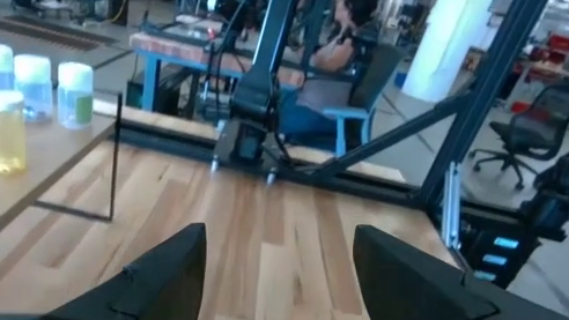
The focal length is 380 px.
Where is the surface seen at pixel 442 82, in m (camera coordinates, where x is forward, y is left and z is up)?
(4.689, -1.875, 0.922)

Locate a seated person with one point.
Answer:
(345, 24)

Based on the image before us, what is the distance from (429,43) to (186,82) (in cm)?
316.4

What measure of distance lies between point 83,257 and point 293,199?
0.359m

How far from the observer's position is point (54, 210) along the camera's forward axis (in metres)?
0.475

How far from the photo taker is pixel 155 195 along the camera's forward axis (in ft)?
1.865

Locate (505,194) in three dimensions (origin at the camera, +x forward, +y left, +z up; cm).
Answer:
(326.7, -184.2, -29.5)

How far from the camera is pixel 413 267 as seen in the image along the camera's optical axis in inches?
3.11

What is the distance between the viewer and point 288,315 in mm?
425

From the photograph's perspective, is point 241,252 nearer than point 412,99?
Yes

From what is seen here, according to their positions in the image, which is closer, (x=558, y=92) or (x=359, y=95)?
(x=359, y=95)

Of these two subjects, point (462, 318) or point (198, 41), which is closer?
point (462, 318)

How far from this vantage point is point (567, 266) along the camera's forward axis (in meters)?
2.556

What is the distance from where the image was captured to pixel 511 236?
772 millimetres

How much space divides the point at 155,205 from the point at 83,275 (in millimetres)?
168

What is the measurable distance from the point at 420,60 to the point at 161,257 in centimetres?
502.6

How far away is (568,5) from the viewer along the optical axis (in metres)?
4.515

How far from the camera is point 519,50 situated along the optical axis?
62.6 cm
